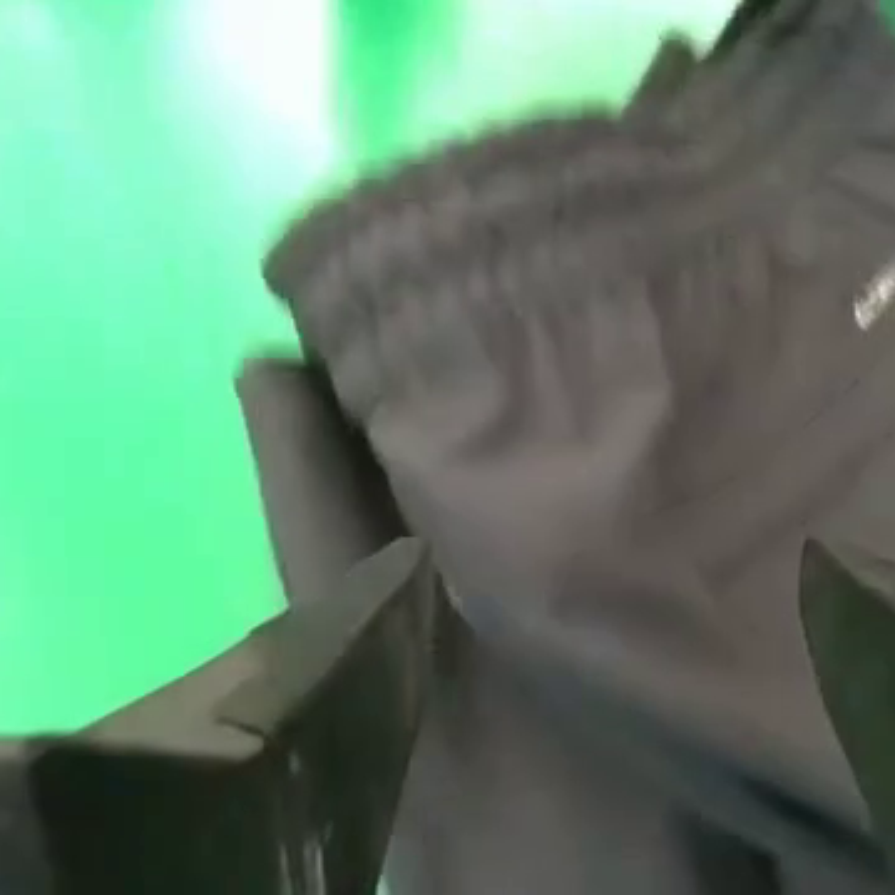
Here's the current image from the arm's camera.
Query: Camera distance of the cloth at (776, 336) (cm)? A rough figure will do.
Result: 27
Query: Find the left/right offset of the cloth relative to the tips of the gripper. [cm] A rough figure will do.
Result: right: 7
